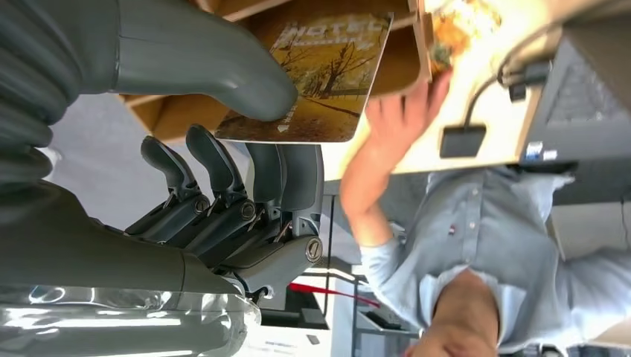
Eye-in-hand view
pixel (x=447, y=42) depth estimate - 28.1 centimeters.
